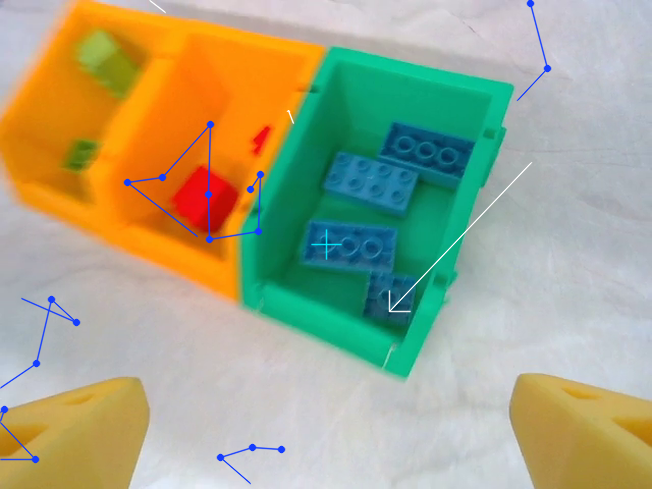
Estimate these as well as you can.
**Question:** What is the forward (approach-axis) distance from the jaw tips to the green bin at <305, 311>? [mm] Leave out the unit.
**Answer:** 139

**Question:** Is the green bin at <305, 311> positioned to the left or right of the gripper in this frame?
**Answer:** left

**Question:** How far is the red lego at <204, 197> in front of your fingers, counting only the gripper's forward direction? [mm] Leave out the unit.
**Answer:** 222

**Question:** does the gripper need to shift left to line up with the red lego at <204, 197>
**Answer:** yes

